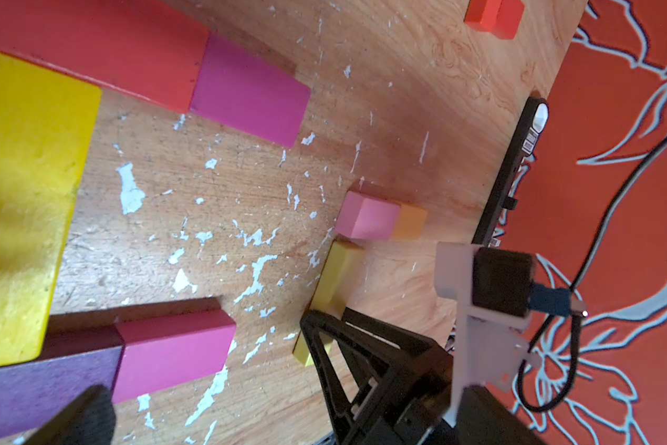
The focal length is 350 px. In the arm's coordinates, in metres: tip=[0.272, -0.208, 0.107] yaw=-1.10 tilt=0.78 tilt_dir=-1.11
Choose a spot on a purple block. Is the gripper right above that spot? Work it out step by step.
Purple block: pixel (248, 95)
Spot straight below the gripper: (138, 258)
Gap right in the picture ≈ 0.050 m
Gap up in the picture ≈ 0.059 m
Picture right, in the arm's axes = (cos(yaw), sin(yaw)) = (cos(-1.10), sin(-1.10)) = (0.454, -0.891)
Picture up, in the arm's axes = (-sin(yaw), cos(yaw)) = (0.891, 0.454)
Move = gap right · picture right + gap up · picture up = 0.050 · (0.454, -0.891) + 0.059 · (0.891, 0.454) = (0.075, -0.018) m
Goal = tip + move = (0.272, -0.208) + (0.075, -0.018) = (0.347, -0.226) m
Distance to move = √(0.075² + (-0.018)²) = 0.077 m
Lined up (within 0.02 m)? 0.077 ≥ 0.02, so no
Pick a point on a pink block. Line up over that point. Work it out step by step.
Pink block: pixel (174, 347)
Spot straight below the gripper: (138, 258)
Gap right in the picture ≈ 0.002 m
Gap up in the picture ≈ -0.042 m
Picture right, in the arm's axes = (cos(yaw), sin(yaw)) = (cos(-1.10), sin(-1.10)) = (0.454, -0.891)
Picture up, in the arm's axes = (-sin(yaw), cos(yaw)) = (0.891, 0.454)
Move = gap right · picture right + gap up · picture up = 0.002 · (0.454, -0.891) + (-0.042) · (0.891, 0.454) = (-0.037, -0.021) m
Goal = tip + move = (0.272, -0.208) + (-0.037, -0.021) = (0.235, -0.229) m
Distance to move = √((-0.037)² + (-0.021)²) = 0.043 m
Lined up before the move (within 0.02 m)? 0.043 ≥ 0.02, so no
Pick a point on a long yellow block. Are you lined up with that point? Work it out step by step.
Long yellow block: pixel (27, 124)
Spot straight below the gripper: (138, 258)
Gap right in the picture ≈ -0.026 m
Gap up in the picture ≈ 0.061 m
Picture right, in the arm's axes = (cos(yaw), sin(yaw)) = (cos(-1.10), sin(-1.10)) = (0.454, -0.891)
Picture up, in the arm's axes = (-sin(yaw), cos(yaw)) = (0.891, 0.454)
Move = gap right · picture right + gap up · picture up = -0.026 · (0.454, -0.891) + 0.061 · (0.891, 0.454) = (0.043, 0.051) m
Goal = tip + move = (0.272, -0.208) + (0.043, 0.051) = (0.315, -0.157) m
Distance to move = √(0.043² + 0.051²) = 0.067 m
Lined up (within 0.02 m)? 0.067 ≥ 0.02, so no
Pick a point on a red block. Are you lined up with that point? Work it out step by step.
Red block: pixel (62, 14)
Spot straight below the gripper: (138, 258)
Gap right in the picture ≈ -0.011 m
Gap up in the picture ≈ 0.087 m
Picture right, in the arm's axes = (cos(yaw), sin(yaw)) = (cos(-1.10), sin(-1.10)) = (0.454, -0.891)
Picture up, in the arm's axes = (-sin(yaw), cos(yaw)) = (0.891, 0.454)
Move = gap right · picture right + gap up · picture up = -0.011 · (0.454, -0.891) + 0.087 · (0.891, 0.454) = (0.073, 0.049) m
Goal = tip + move = (0.272, -0.208) + (0.073, 0.049) = (0.345, -0.159) m
Distance to move = √(0.073² + 0.049²) = 0.088 m
Lined up (within 0.02 m)? 0.088 ≥ 0.02, so no
